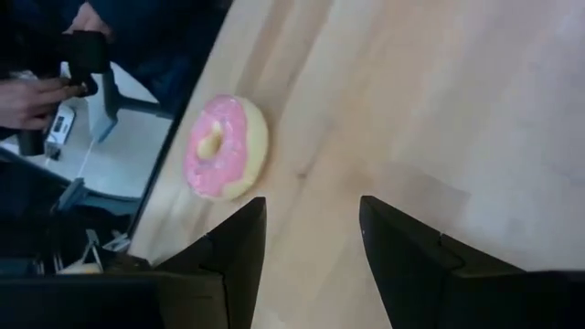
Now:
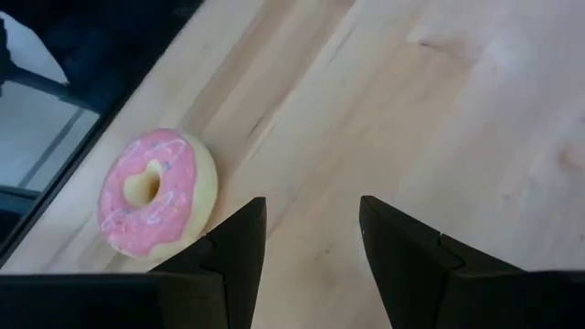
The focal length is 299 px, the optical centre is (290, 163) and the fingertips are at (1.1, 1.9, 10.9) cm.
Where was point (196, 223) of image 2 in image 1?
[252, 162]
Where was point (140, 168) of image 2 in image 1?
[206, 130]
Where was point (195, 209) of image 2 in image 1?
[250, 150]
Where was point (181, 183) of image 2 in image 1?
[236, 132]
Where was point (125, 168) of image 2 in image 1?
[196, 133]
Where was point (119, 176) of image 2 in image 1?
[193, 141]
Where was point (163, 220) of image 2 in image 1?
[227, 164]
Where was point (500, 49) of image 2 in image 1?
out of view
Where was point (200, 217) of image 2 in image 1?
[256, 156]
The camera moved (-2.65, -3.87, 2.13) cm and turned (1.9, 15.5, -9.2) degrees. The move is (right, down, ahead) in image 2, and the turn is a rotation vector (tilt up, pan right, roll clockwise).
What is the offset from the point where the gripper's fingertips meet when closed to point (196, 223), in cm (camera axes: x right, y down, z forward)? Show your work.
Match in image 1: (252, 162)
Lens distortion: small
Without the rotation = (252, 162) rotated by (-1.9, -15.5, 9.2) degrees = (165, 159)
Disparity in y = 159 - 223 = -64 px
Pixels from centre = 159 - 163 = -4 px
Depth = (focal length * move down - pixels from centre * move ahead) / disparity = (299 * (-3.87) - (-4) * 2.13) / (-64) = (-1157.13 - (-8.52)) / (-64) = -1148.61 / (-64) = 17.9 cm
Right of the camera = (x - centre x) * depth / focal length = (196 - 290) * 17.9 / 299 = -5.6 cm
Down from the camera = (y - centre y) * depth / focal length = (223 - 163) * 17.9 / 299 = 3.6 cm
Offset = (right, down, depth) - fingertips = (-5.6, 3.6, 17.9) - (1.1, 1.9, 10.9) = (-6.7, 1.7, 7.0) cm
Is that point where the fingertips would close? no
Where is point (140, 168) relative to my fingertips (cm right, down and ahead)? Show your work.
Match in image 1: (206, 130)
Lens distortion: small
Without the rotation = (206, 130) rotated by (-1.9, -15.5, 9.2) degrees = (117, 115)
Disparity in y = 115 - 168 = -53 px
Pixels from centre = 115 - 163 = -48 px
Depth = (focal length * move down - pixels from centre * move ahead) / disparity = (299 * (-3.87) - (-48) * 2.13) / (-53) = (-1157.13 - (-102.24)) / (-53) = -1054.89 / (-53) = 19.9 cm
Right of the camera = (x - centre x) * depth / focal length = (140 - 290) * 19.9 / 299 = -10.0 cm
Down from the camera = (y - centre y) * depth / focal length = (168 - 163) * 19.9 / 299 = 0.3 cm
Offset = (right, down, depth) - fingertips = (-10.0, 0.3, 19.9) - (1.1, 1.9, 10.9) = (-11.1, -1.6, 9.0) cm
Is that point where the fingertips would close? no
